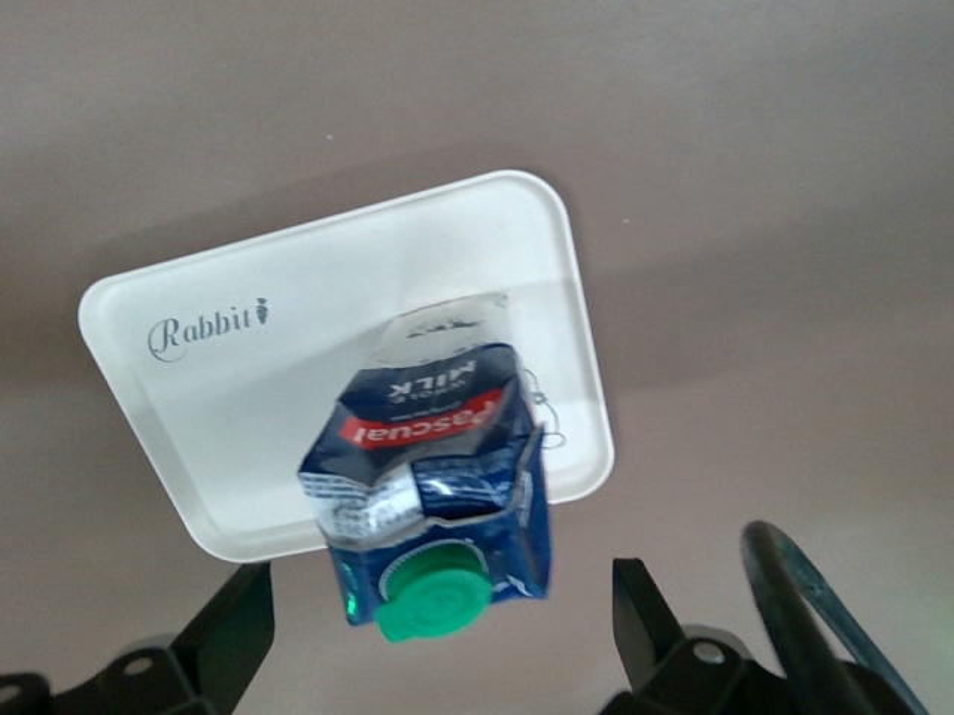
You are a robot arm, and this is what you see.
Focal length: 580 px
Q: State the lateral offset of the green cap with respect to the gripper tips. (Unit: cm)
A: 0.4 centimeters to the left
